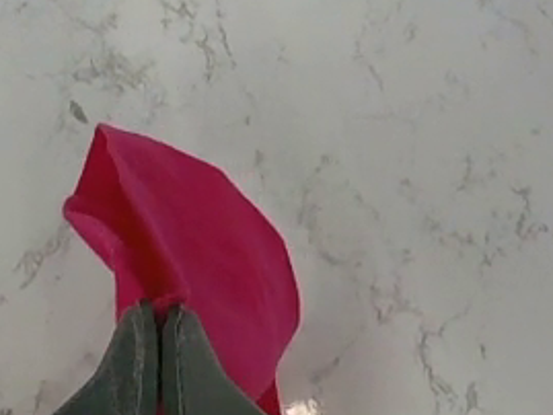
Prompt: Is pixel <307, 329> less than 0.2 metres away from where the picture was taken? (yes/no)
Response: No.

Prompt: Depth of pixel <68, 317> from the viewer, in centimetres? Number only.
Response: 36.8

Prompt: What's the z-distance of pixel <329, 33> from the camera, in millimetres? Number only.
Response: 403

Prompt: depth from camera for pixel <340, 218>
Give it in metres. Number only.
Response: 0.386

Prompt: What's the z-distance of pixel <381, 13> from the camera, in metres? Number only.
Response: 0.407

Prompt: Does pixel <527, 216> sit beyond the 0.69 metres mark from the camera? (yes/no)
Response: No.

